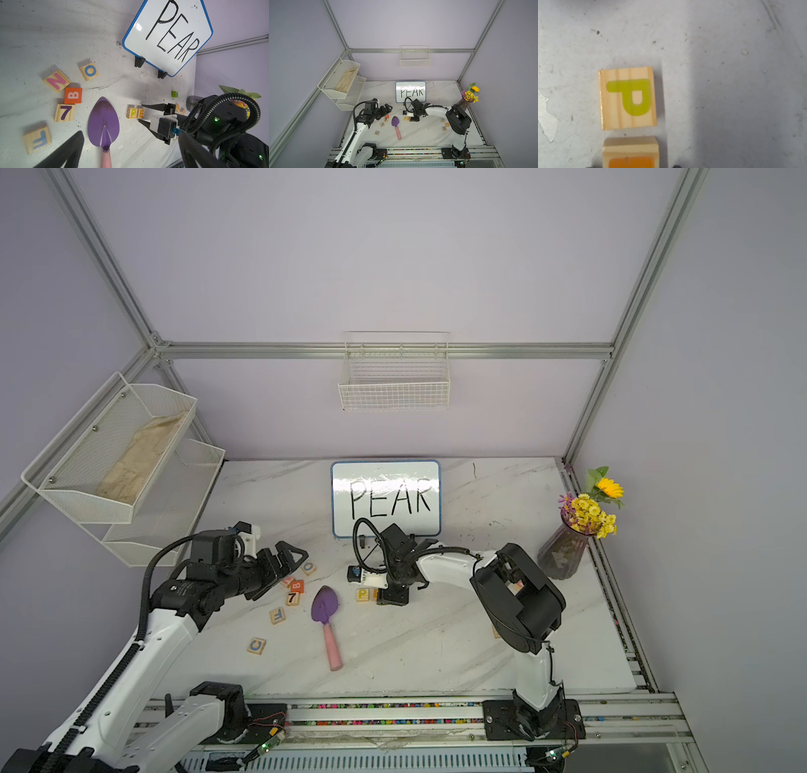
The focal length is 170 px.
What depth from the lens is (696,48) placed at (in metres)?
0.112

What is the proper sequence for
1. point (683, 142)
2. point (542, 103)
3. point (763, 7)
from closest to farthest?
point (542, 103), point (683, 142), point (763, 7)

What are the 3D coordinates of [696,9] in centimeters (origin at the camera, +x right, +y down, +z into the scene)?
(1.4, -4.5, 11.2)

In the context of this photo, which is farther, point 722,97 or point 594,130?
point 722,97

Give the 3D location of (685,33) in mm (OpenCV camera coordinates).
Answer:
(7, -30, 110)

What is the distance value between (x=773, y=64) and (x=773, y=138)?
4.4 cm

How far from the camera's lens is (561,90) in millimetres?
85

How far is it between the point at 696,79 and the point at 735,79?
0.082 feet

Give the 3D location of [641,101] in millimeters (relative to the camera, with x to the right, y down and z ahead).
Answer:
(-17, 8, 86)

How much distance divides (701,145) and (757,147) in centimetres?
3.7

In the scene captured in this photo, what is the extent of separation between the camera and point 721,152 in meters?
0.114

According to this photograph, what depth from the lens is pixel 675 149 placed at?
0.346ft

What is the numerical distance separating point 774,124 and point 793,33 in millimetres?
58

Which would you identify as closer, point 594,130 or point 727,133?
point 594,130

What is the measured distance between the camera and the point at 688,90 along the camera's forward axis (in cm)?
10.9

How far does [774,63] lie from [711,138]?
0.062 metres

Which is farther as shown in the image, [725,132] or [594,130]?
[725,132]

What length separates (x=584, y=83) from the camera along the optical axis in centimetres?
8.9

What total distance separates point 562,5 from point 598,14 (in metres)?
0.022

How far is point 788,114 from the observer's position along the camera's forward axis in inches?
5.08

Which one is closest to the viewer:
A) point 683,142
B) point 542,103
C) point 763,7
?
point 542,103

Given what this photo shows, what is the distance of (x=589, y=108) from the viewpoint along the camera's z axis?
0.090m

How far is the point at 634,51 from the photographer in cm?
9.9
